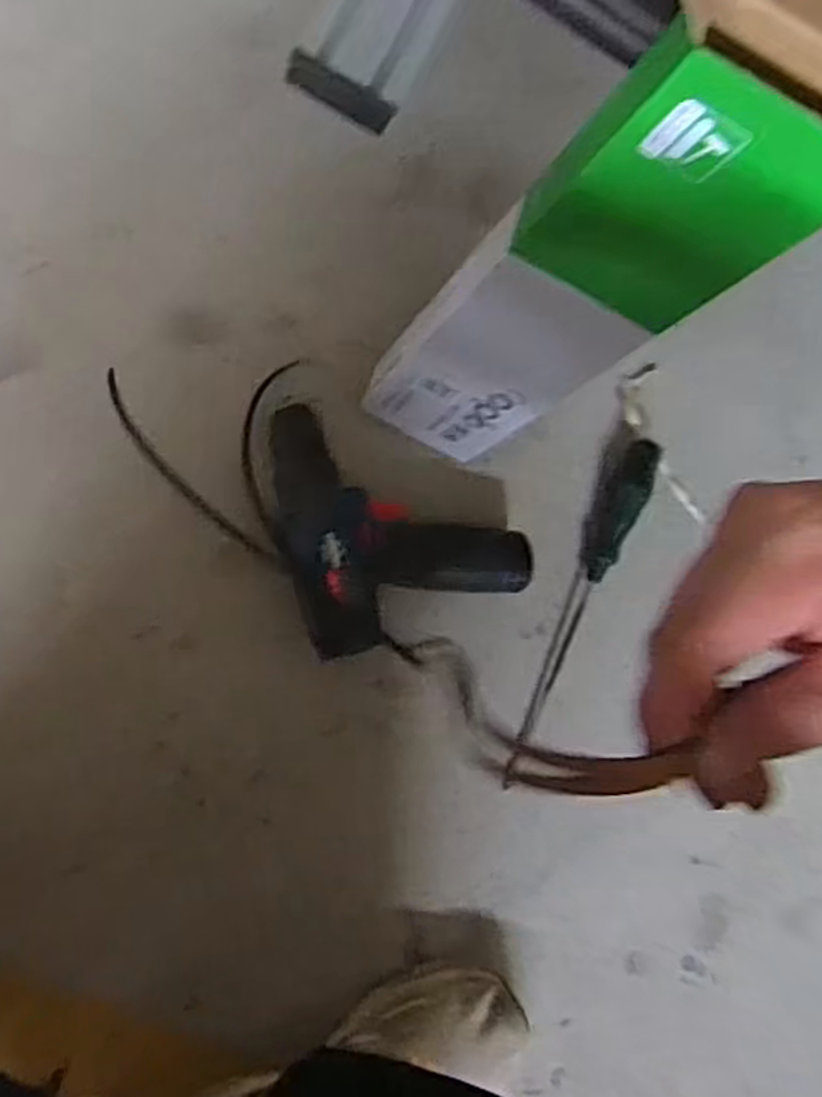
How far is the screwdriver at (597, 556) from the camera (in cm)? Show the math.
Edge pixels: (640, 431), (535, 780)
Actual size across the line of sight: about 28.4 cm
Apparent size = sqrt((640 - 535)^2 + (780 - 431)^2) = 364 px
Focal length: about 900 px
Depth = focal length * actual size / apparent size = 900 * 28.4 / 364 = 70.2 cm
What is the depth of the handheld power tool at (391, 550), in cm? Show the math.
Edge pixels: (272, 537), (527, 538)
Actual size across the line of sight: about 18.5 cm
Apparent size = sqrt((527 - 272)^2 + (538 - 537)^2) = 255 px
Depth = focal length * actual size / apparent size = 900 * 18.5 / 255 = 65.3 cm
